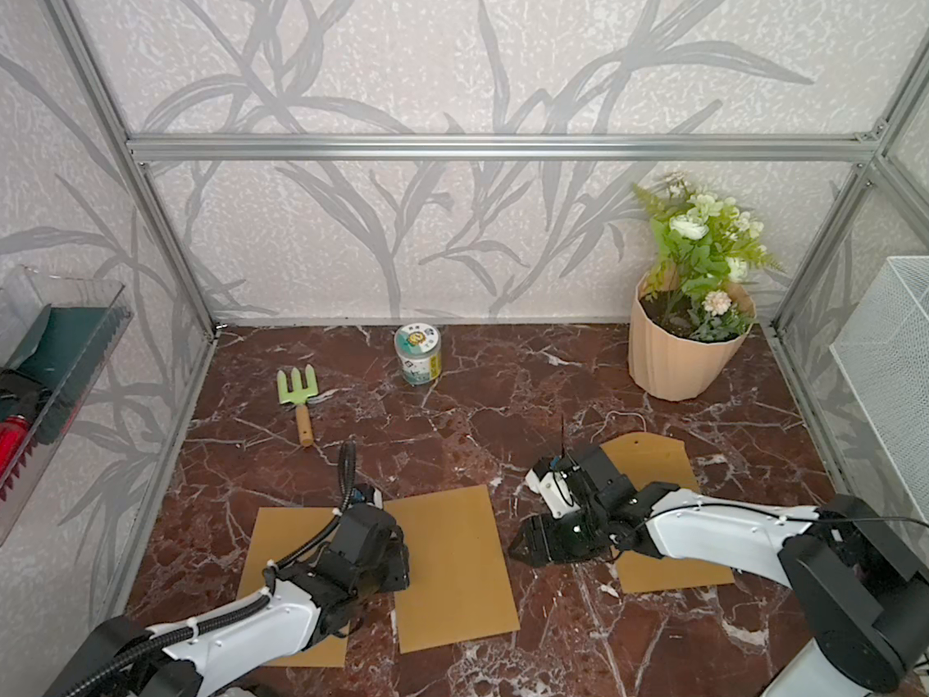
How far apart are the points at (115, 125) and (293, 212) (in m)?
0.29
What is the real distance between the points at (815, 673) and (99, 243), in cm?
107.1
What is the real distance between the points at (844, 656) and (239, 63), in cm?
100.7
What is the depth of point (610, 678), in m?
0.81
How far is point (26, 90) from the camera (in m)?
0.77
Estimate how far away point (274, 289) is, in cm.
120.5
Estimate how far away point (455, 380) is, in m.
1.14
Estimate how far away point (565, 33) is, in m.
0.86
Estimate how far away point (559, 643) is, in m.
0.84
